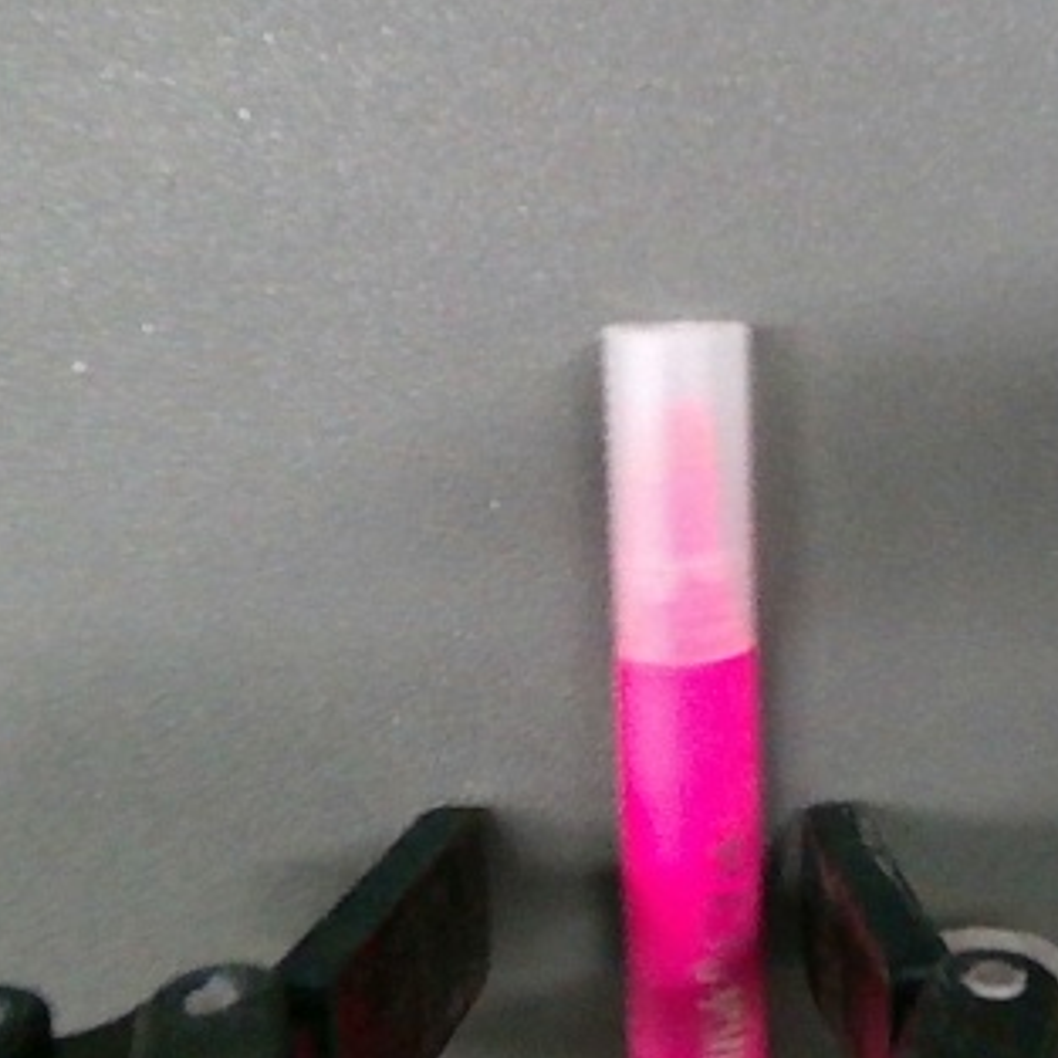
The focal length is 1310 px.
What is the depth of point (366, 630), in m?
0.149
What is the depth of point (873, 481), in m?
0.147
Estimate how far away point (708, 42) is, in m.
0.140
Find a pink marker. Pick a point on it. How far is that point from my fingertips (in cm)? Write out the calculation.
Where the fingertips would meet: pixel (644, 925), depth ≈ 16.4 cm
Pink marker: pixel (687, 718), depth ≈ 14.0 cm
Forward = object depth - fingertip depth = 14.0 - 16.4 = -2.4 cm
Right of the fingertips ≈ 0.6 cm
Down from the fingertips ≈ -3.2 cm
Straight-line distance = √(forward² + right² + down²) = √((-2.4)² + 0.6² + (-3.2)²) = 4.0 cm
